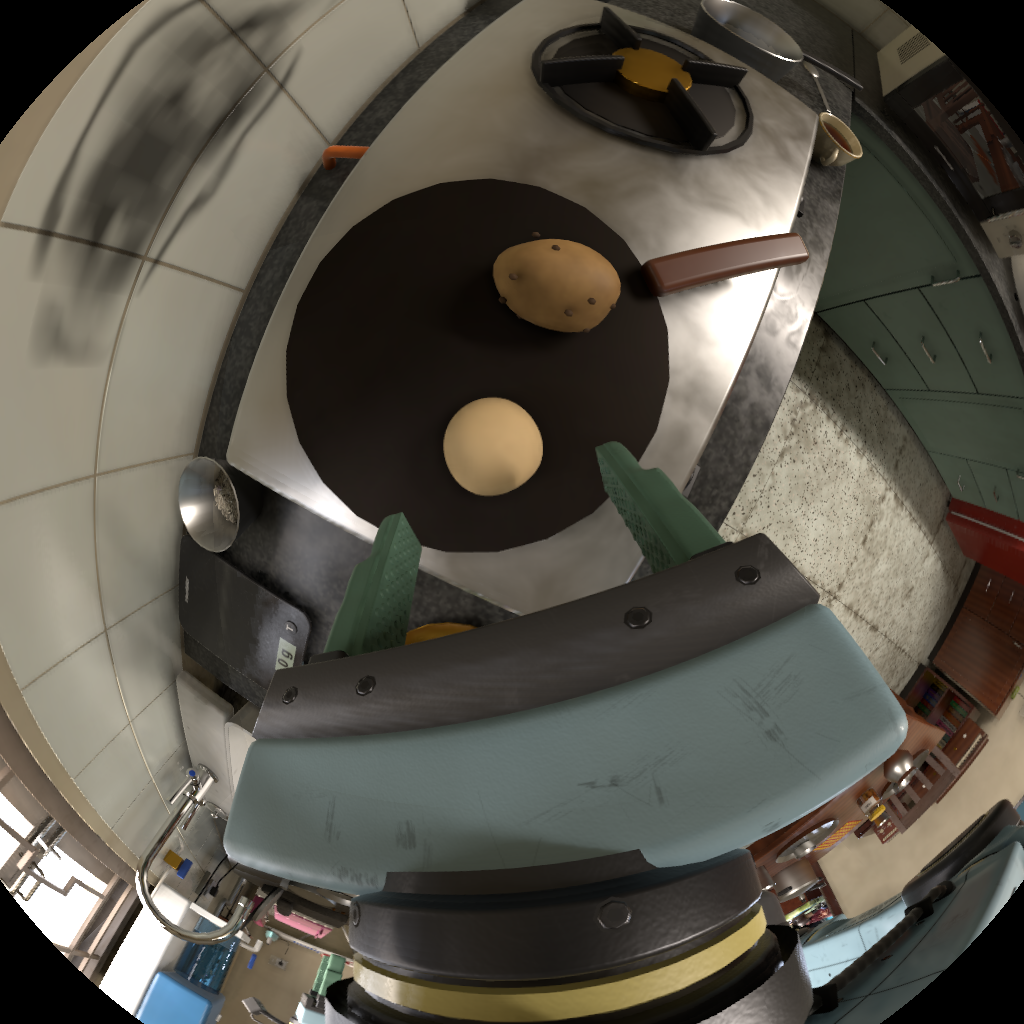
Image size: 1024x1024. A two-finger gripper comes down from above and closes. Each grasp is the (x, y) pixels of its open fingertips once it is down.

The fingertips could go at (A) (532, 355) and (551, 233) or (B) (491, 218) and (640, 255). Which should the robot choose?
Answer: A

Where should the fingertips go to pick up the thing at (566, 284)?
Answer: [[547, 230], [570, 369]]

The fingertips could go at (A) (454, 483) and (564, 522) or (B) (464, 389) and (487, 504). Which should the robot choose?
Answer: B

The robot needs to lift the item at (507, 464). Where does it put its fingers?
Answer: [[448, 396], [539, 492]]

